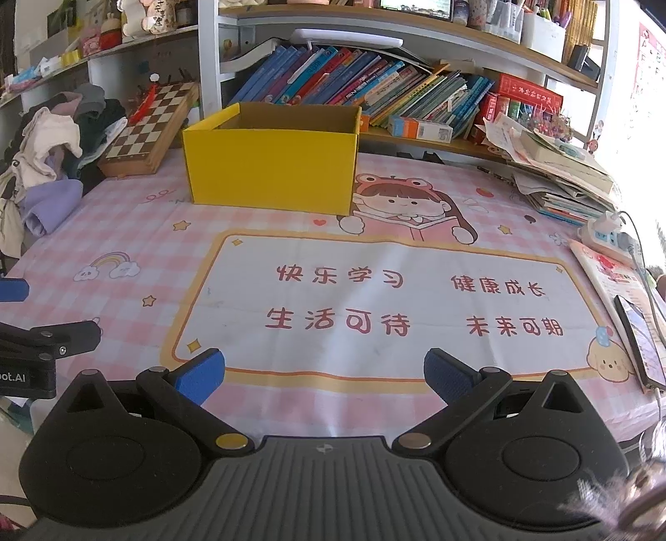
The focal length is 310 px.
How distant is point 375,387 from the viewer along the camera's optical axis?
0.234 meters

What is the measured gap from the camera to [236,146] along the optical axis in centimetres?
36.9

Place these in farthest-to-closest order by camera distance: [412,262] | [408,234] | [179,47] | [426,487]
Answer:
[179,47]
[408,234]
[412,262]
[426,487]

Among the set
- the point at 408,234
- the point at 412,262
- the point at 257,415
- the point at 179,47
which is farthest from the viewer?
the point at 179,47

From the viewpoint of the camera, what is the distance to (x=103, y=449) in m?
0.044

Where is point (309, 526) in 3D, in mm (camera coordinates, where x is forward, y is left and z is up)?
(36, 2, -38)

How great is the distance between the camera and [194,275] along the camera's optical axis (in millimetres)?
321

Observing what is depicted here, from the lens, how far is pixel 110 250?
1.149ft

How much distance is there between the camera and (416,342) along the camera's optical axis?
0.269 meters

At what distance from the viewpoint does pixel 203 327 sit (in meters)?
0.271

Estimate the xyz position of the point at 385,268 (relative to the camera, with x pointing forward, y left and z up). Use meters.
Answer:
(0.344, -0.071, 0.009)

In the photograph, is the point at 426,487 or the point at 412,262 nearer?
the point at 426,487

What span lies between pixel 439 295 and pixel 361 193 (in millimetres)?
233

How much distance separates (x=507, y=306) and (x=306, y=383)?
0.238m

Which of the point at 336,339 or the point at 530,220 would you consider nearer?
the point at 336,339

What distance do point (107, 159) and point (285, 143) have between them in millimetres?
437

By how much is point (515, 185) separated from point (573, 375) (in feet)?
1.632

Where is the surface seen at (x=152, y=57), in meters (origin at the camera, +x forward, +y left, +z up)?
(0.722, 0.556, 0.723)

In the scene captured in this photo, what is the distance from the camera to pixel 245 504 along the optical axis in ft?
0.129

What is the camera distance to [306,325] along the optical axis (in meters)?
0.279

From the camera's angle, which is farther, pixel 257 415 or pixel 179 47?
pixel 179 47

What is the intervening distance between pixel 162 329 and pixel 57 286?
198 mm

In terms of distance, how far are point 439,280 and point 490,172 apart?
45.8 centimetres
